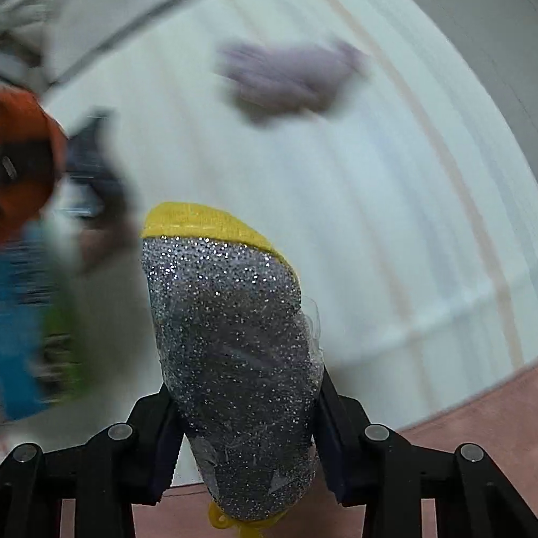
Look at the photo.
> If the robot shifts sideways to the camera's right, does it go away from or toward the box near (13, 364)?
away from
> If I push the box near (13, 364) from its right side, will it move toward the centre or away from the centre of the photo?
away from the centre
